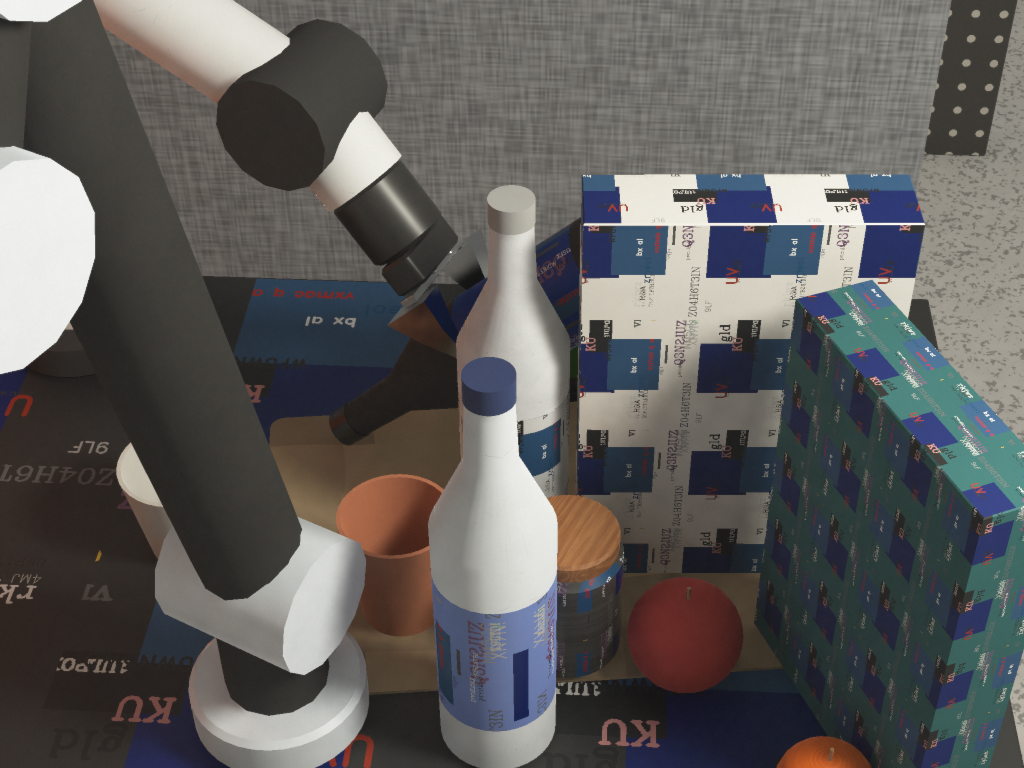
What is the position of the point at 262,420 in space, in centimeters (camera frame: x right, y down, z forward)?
(-20.1, 2.9, 131.2)

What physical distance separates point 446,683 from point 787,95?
0.72m

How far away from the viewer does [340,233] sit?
1629 millimetres

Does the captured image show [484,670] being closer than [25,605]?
Yes

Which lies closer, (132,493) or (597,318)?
(597,318)

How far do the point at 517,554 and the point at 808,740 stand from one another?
0.757 ft

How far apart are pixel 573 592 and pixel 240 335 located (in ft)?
1.57

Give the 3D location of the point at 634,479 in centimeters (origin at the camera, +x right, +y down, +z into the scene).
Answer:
(8.4, 6.5, 111.6)

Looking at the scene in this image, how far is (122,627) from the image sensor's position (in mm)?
1147

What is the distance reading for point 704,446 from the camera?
1.09 m

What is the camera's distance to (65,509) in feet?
4.06

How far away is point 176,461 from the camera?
85.3 cm

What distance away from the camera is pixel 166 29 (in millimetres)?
1110

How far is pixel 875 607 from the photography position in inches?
37.53

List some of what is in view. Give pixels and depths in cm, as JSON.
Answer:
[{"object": "box", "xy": [711, 341], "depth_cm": 103.6}, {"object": "bottle", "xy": [494, 585], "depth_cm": 93.5}]

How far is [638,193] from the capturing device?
39.50 inches

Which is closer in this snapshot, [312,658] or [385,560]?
[312,658]

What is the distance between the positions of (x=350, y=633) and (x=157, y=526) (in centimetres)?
15.6
